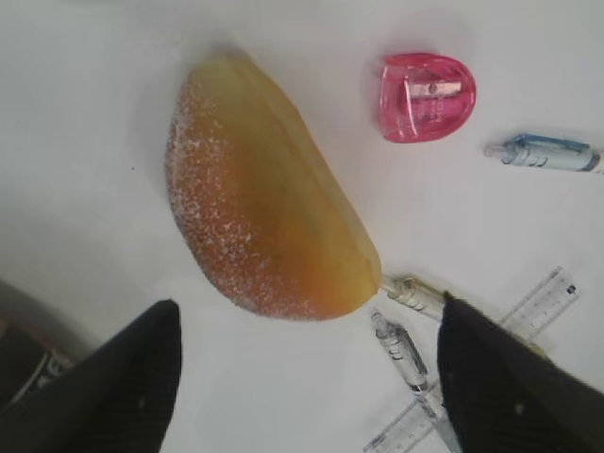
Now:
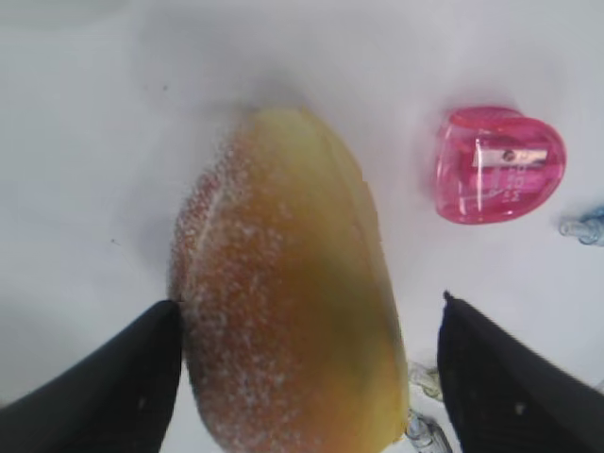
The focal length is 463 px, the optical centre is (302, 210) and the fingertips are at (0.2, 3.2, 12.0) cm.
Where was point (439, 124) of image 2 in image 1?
[379, 68]
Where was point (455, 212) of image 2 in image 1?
[396, 136]
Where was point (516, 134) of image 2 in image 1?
[435, 70]
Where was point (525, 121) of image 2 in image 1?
[441, 59]
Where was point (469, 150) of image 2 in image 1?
[401, 86]
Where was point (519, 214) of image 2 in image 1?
[445, 134]
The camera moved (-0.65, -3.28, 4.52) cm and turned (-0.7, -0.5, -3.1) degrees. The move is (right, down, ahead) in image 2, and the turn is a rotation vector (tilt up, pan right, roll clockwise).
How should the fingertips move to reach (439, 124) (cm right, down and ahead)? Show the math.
Match in image 1: (379, 68)
Lens distortion: small
With the camera's turn undone = (379, 68) rotated by (0.7, 0.5, 3.1) degrees = (391, 66)
Disparity in y = 66 − 124 = -58 px
Pixels from centre = 66 − 210 = -144 px
Depth = (focal length × move down − pixels from centre × move ahead) / disparity = (463 × (-3.28) − (-144) × 4.52) / (-58) = (-1518.64 − (-650.88)) / (-58) = -867.76 / (-58) = 15.0 cm
Right of the camera = (x − centre x) × depth / focal length = (439 − 302) × 15.0 / 463 = 4.4 cm
Down from the camera = (y − centre y) × depth / focal length = (124 − 210) × 15.0 / 463 = -2.8 cm
Offset = (right, down, depth) − fingertips = (4.4, -2.8, 15.0) − (0.2, 3.2, 12.0) = (4.2, -6.0, 3.0) cm
Between the fingers? no
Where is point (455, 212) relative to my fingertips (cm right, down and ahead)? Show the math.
Match in image 1: (396, 136)
Lens distortion: small
With the camera's turn undone = (396, 136) rotated by (0.7, 0.5, 3.1) degrees = (404, 135)
Disparity in y = 135 − 212 = -77 px
Pixels from centre = 135 − 210 = -75 px
Depth = (focal length × move down − pixels from centre × move ahead) / disparity = (463 × (-3.28) − (-75) × 4.52) / (-77) = (-1518.64 − (-339)) / (-77) = -1179.64 / (-77) = 15.3 cm
Right of the camera = (x − centre x) × depth / focal length = (455 − 302) × 15.3 / 463 = 5.1 cm
Down from the camera = (y − centre y) × depth / focal length = (212 − 210) × 15.3 / 463 = 0.1 cm
Offset = (right, down, depth) − fingertips = (5.1, 0.1, 15.3) − (0.2, 3.2, 12.0) = (4.9, -3.1, 3.3) cm
Between the fingers? no
